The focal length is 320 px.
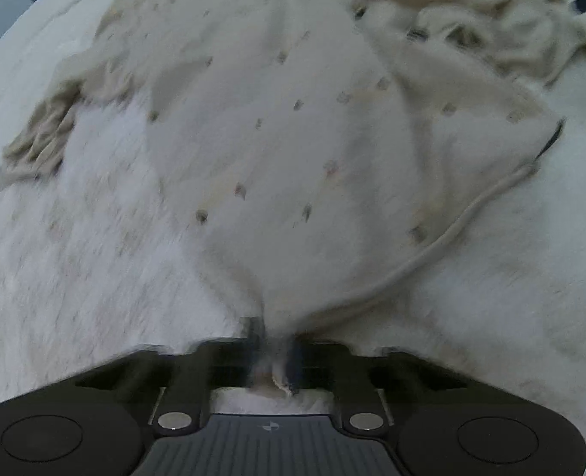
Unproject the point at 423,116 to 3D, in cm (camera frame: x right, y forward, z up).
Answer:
(7.4, 16.2, 6.8)

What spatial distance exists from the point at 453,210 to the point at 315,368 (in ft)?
0.350

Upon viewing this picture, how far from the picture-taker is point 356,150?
0.513 ft

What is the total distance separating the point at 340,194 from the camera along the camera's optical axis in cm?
15.0

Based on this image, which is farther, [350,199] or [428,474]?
[350,199]

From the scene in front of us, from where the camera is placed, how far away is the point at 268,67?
189 mm

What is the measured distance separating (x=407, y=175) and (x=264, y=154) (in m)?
0.075

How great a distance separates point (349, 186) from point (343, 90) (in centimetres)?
6.1

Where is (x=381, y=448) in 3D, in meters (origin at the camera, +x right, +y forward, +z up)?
(0.017, 0.049, -0.038)

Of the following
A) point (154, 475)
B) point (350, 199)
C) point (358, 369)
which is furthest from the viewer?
point (350, 199)

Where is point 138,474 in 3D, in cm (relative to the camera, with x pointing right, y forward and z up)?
(-2.4, 3.8, -3.8)

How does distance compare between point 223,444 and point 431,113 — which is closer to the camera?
point 223,444

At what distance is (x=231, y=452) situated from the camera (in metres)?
0.047

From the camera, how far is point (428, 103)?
16.5 centimetres

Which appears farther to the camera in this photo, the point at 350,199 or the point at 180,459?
the point at 350,199

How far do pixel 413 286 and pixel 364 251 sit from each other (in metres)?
0.030

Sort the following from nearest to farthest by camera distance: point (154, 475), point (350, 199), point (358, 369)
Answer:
point (154, 475)
point (358, 369)
point (350, 199)

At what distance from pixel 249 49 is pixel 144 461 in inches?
9.11

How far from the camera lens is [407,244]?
0.474ft

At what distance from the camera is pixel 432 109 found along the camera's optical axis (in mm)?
164

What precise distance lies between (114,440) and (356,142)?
15.6cm

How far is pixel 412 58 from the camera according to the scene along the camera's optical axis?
170mm

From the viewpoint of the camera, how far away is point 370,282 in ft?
0.458
